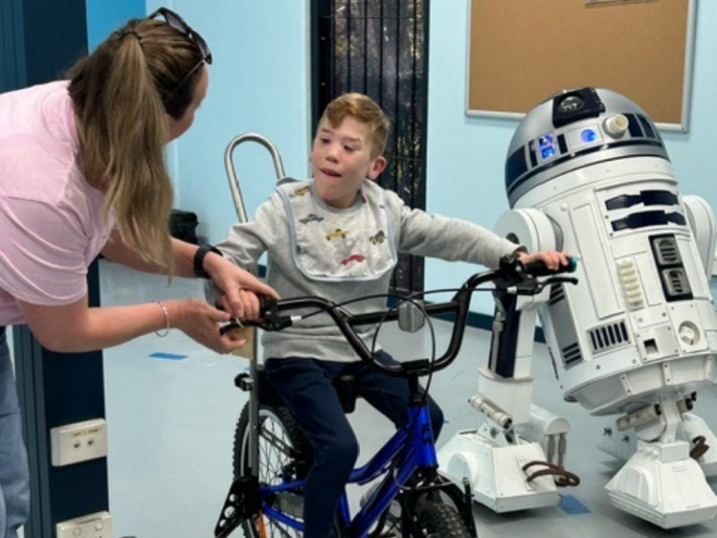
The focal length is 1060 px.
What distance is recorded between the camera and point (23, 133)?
1745 mm

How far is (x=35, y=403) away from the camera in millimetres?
2443

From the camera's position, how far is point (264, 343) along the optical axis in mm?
2568

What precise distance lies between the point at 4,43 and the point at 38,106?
0.63 meters

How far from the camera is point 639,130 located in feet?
10.6

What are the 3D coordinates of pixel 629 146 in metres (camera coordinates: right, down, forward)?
(0.82, -0.37, 3.19)

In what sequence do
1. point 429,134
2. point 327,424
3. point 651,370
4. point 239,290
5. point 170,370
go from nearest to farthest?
point 239,290, point 327,424, point 651,370, point 170,370, point 429,134

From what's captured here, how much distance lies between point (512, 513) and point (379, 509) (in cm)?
101

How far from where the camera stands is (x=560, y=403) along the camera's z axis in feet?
14.5

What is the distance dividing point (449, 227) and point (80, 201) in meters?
1.13

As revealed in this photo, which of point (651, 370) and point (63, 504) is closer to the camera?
point (63, 504)

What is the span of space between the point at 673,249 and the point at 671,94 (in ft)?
5.50

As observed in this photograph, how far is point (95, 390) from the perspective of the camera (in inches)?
98.5

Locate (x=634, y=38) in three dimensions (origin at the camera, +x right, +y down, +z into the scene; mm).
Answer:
(1226, -1023, 4699)

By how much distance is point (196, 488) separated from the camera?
350cm

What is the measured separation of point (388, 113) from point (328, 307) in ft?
13.6

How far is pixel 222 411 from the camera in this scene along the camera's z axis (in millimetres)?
4270

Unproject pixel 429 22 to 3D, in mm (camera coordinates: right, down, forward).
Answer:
(379, -1304, 5605)

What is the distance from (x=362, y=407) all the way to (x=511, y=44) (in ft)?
6.77

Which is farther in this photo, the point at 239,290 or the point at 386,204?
the point at 386,204

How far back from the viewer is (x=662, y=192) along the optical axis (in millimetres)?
3191

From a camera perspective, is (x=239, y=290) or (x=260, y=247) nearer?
(x=239, y=290)

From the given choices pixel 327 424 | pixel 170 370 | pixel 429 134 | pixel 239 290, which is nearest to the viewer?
pixel 239 290
